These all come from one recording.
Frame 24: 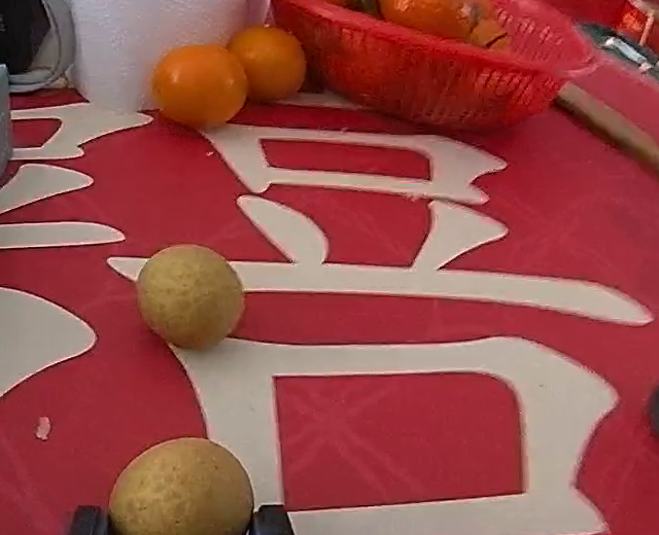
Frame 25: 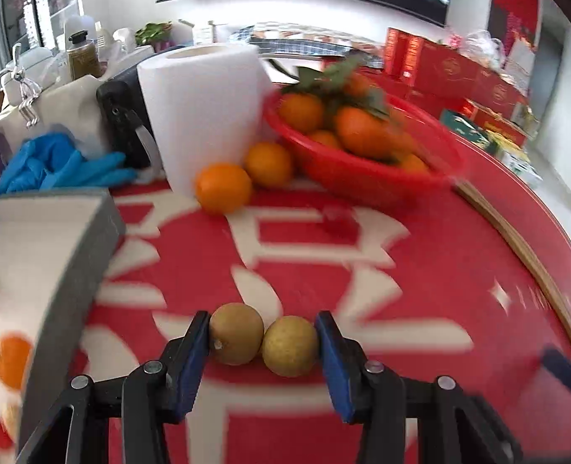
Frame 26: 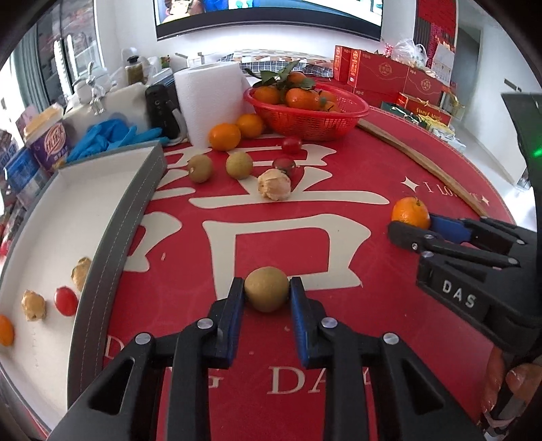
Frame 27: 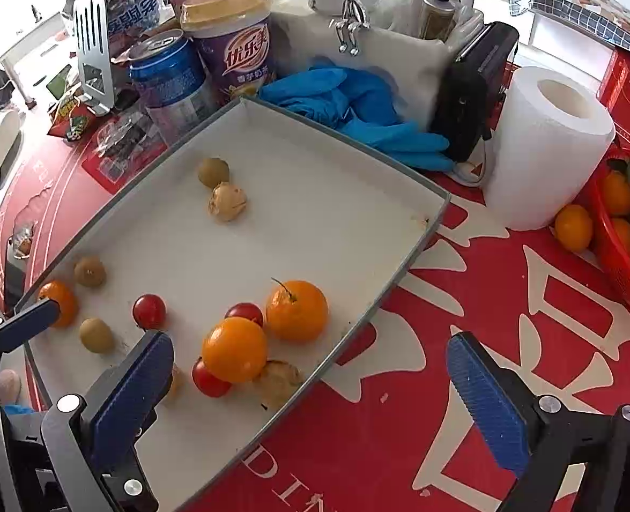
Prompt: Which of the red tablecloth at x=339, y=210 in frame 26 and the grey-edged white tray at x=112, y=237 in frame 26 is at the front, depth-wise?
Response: grey-edged white tray

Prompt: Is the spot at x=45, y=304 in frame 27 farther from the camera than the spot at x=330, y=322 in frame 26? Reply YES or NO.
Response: YES

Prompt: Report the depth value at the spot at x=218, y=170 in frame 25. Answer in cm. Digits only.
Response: 16.2

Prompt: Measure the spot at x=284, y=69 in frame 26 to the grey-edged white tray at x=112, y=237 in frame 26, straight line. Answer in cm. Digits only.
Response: 26.4

